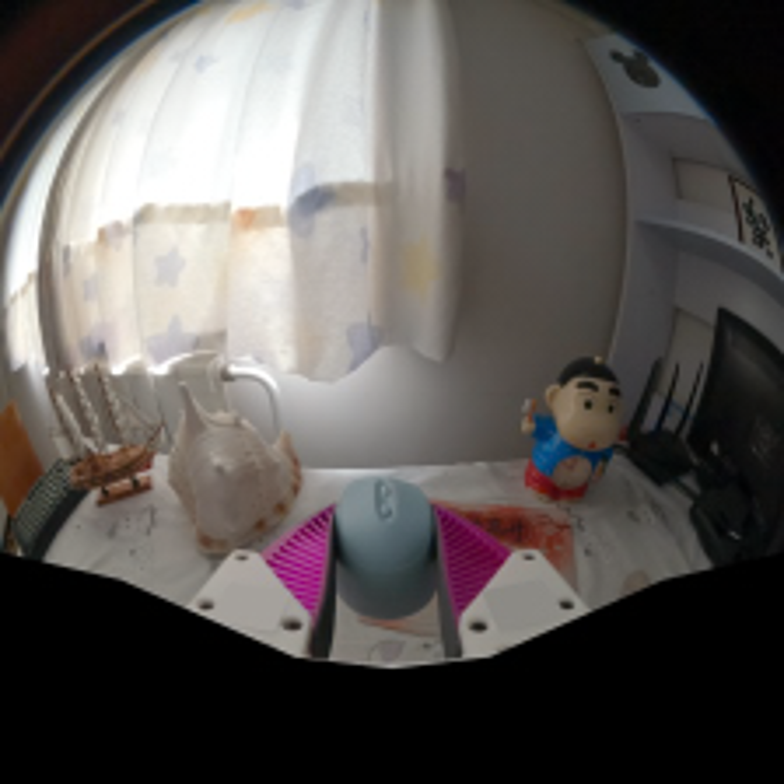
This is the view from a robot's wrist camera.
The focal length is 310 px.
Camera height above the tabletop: 32.8 centimetres.
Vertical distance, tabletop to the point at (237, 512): 6.1 centimetres.
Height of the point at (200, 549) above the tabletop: 0.0 centimetres.
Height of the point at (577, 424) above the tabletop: 14.5 centimetres.
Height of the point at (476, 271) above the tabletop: 28.7 centimetres.
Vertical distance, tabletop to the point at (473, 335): 15.3 centimetres.
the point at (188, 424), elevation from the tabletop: 14.2 centimetres.
